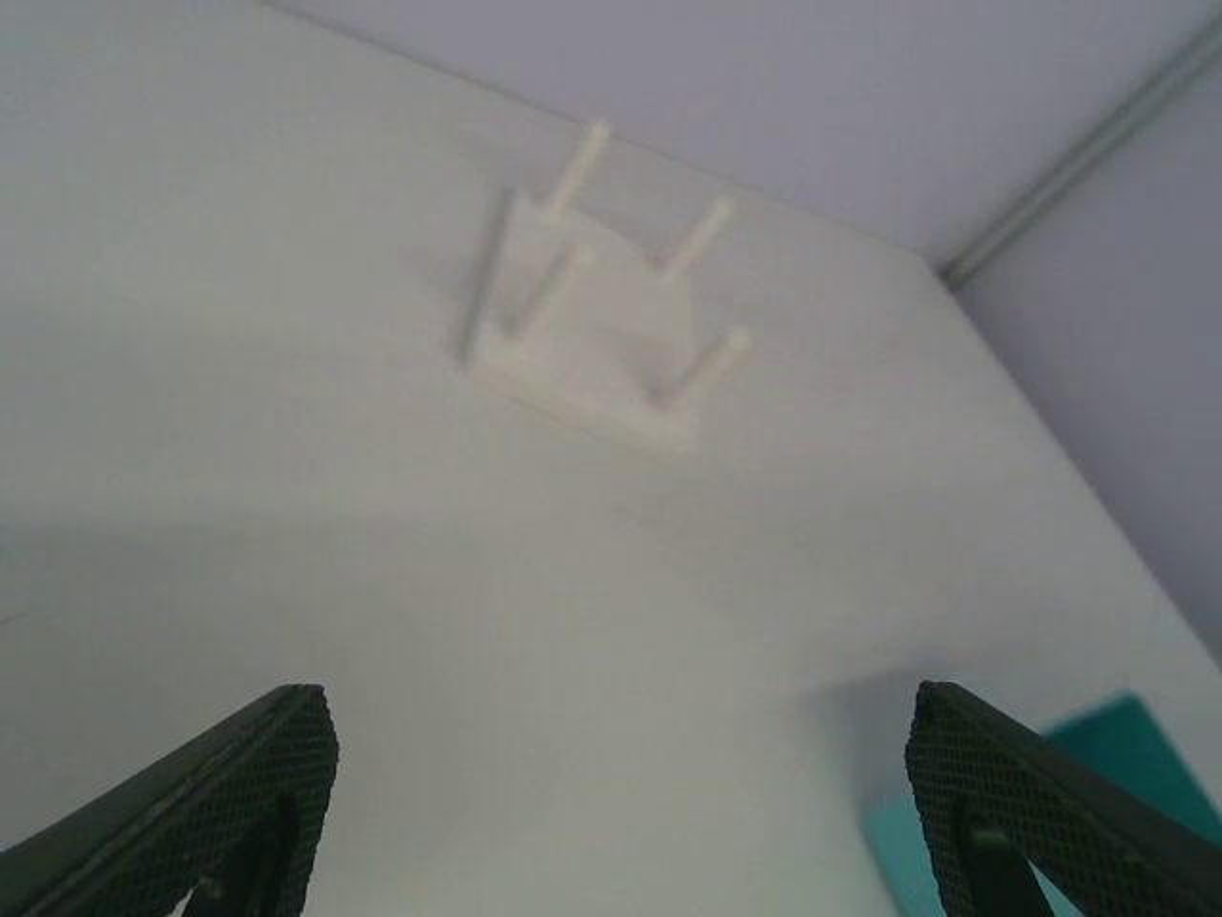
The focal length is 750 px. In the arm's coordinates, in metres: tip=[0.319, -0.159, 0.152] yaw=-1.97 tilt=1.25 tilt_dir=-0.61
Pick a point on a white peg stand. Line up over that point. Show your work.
White peg stand: pixel (600, 358)
Where the gripper would land: below the image
Offset right in the image ~ 0.069 m
Offset up in the image ~ 0.250 m
Image right, in the arm's axes = (cos(yaw), sin(yaw)) = (cos(-1.97), sin(-1.97)) = (-0.389, -0.921)
Image up, in the arm's axes = (-sin(yaw), cos(yaw)) = (0.921, -0.389)
Move = offset right * image right + offset up * image up = 0.069 * (-0.389, -0.921) + 0.250 * (0.921, -0.389) = (0.203, -0.161) m
Goal = tip + move = (0.319, -0.159) + (0.203, -0.161) = (0.522, -0.320) m
Distance to move = sqrt(0.203**2 + (-0.161)**2) = 0.259 m
Lined up before moving (within 0.02 m)? 0.259 >= 0.02, so no
